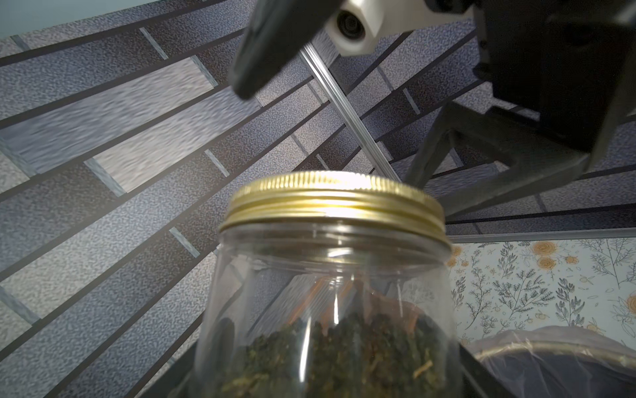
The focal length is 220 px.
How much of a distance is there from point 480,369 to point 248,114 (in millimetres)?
609

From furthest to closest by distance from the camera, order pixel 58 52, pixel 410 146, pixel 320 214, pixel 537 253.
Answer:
1. pixel 410 146
2. pixel 537 253
3. pixel 58 52
4. pixel 320 214

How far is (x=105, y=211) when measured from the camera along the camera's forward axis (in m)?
0.40

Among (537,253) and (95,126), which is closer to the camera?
(95,126)

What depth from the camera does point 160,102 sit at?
47.7 centimetres

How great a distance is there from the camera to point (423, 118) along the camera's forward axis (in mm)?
589

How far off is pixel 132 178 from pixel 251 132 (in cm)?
26.1

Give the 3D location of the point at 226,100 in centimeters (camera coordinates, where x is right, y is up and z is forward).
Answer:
(-23.4, 22.4, 54.8)

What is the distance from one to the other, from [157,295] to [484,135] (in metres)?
0.53

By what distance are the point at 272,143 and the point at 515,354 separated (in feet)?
1.84

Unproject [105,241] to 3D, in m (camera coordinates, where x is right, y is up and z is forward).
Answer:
(-0.380, -0.072, 0.392)

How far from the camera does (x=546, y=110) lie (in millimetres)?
88

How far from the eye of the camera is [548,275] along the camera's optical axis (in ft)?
1.52

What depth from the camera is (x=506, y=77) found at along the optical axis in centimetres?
9.9

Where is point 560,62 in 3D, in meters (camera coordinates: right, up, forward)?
(0.077, 0.041, 0.072)

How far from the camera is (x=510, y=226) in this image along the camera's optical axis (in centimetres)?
62.7

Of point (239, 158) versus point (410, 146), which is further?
point (410, 146)

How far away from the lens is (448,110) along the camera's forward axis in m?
0.12

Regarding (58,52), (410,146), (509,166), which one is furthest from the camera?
(410,146)

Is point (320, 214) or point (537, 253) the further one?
point (537, 253)

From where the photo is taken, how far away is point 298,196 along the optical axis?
0.184ft

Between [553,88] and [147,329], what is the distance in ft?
1.84

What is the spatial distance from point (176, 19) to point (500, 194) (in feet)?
2.33
